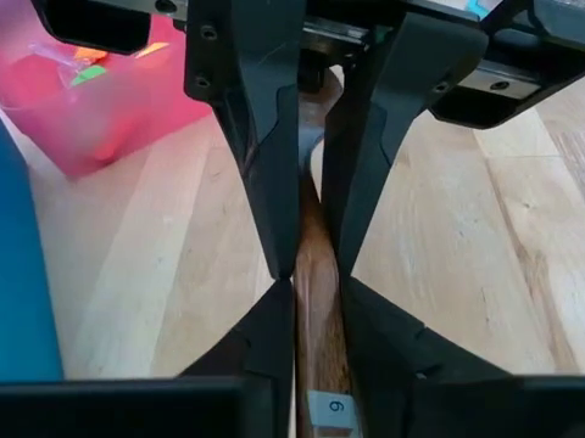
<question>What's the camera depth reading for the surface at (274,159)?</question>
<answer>The surface at (274,159) sits about 10.0 cm away.</answer>
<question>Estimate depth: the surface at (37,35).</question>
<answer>I'd estimate 40.6 cm.</answer>
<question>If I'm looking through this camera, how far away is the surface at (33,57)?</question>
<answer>Roughly 40.0 cm.</answer>
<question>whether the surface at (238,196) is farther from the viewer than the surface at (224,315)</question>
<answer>yes</answer>
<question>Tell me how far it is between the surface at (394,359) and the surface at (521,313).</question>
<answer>It comes to 15.7 cm.</answer>
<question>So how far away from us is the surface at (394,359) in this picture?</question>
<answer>6.6 cm from the camera.</answer>
